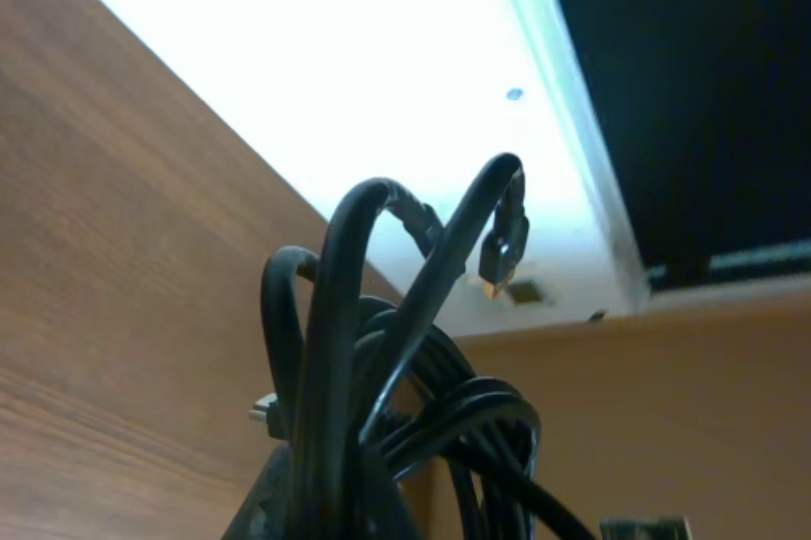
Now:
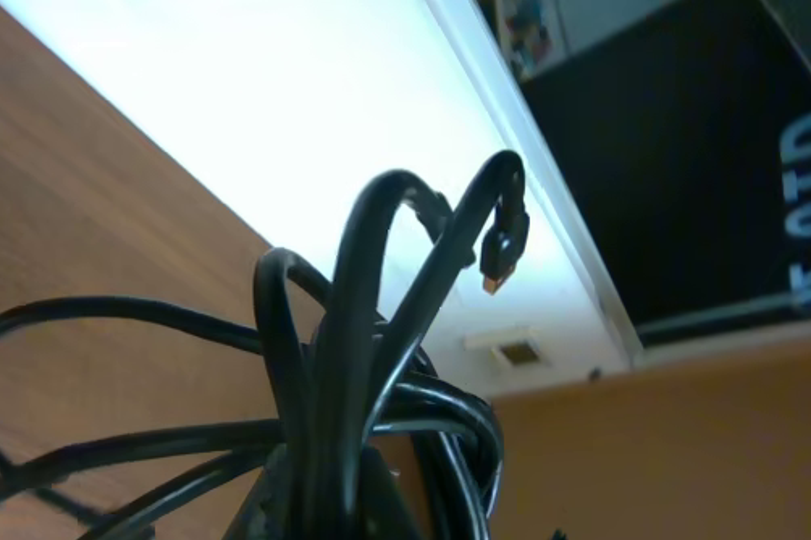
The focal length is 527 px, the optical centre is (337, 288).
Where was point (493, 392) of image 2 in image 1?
[493, 329]
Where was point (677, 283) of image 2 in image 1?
[697, 227]
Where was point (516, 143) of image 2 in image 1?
[546, 61]
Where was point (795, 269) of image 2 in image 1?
out of view
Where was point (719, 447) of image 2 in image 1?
[717, 395]
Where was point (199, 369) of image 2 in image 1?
[190, 296]
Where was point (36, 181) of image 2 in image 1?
[6, 81]
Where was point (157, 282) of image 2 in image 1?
[145, 201]
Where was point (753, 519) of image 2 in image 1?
[742, 467]
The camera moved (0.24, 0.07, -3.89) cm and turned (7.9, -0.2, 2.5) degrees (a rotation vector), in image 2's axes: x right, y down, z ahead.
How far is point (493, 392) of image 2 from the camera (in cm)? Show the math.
Match in image 1: (493, 329)
Lens distortion: small
With the camera's turn undone = (493, 329) rotated by (-7.9, 0.2, -2.5) degrees = (501, 396)
Shift in x = 501 - 493 = 8 px, too small to triangulate
Depth by eye: about 107.9 cm
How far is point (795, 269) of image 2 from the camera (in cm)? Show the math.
Match in image 1: out of view, so can't triangulate
Depth by eye: about 80.0 cm
